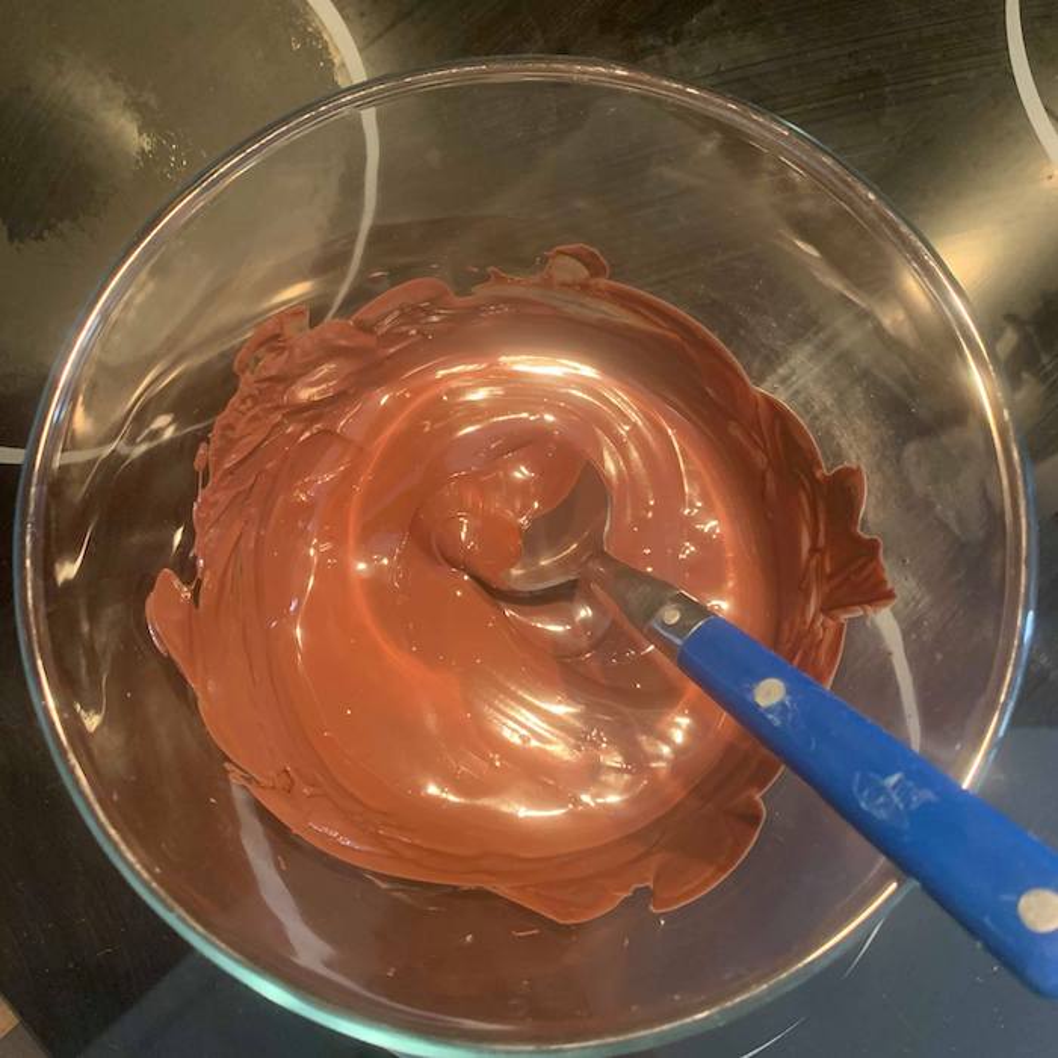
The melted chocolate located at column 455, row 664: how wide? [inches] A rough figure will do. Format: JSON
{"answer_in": 6}
